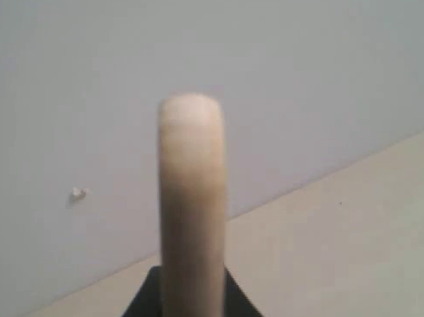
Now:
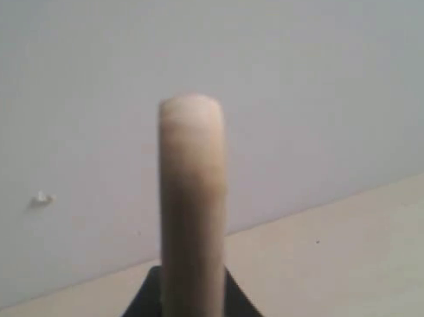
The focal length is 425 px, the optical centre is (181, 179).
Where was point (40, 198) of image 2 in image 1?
[75, 193]
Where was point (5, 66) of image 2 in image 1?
[19, 86]
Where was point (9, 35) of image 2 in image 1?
[15, 59]
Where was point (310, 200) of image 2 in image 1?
[341, 160]
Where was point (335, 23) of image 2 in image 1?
out of view
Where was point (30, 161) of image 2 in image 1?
[60, 162]
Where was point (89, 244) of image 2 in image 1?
[129, 227]
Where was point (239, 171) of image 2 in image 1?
[253, 141]
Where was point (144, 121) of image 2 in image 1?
[147, 110]
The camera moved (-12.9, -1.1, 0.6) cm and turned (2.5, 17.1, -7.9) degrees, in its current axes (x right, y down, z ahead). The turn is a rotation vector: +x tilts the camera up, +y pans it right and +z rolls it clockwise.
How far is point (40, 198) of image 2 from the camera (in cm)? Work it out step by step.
Match in image 1: (75, 193)
Lens distortion: small
With the camera's turn undone = (75, 193) rotated by (-2.5, -17.1, 7.9) degrees = (-78, 188)
Parallax in x = -78 - 40 = -118 px
Pixels from centre = -78 - 181 = -259 px
Depth = (focal length · move right - pixels from centre · move ahead) / parallax = (425 · (-12.9) - (-259) · 0.6) / (-118) = (-5482.5 - (-155.4)) / (-118) = -5327.1 / (-118) = 45.1 cm
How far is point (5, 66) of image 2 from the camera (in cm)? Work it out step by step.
Match in image 1: (19, 86)
Lens distortion: small
With the camera's turn undone = (19, 86) rotated by (-2.5, -17.1, 7.9) degrees = (-130, 56)
Parallax in x = -130 - 5 = -135 px
Pixels from centre = -130 - 181 = -311 px
Depth = (focal length · move right - pixels from centre · move ahead) / parallax = (425 · (-12.9) - (-311) · 0.6) / (-135) = (-5482.5 - (-186.6)) / (-135) = -5295.9 / (-135) = 39.2 cm
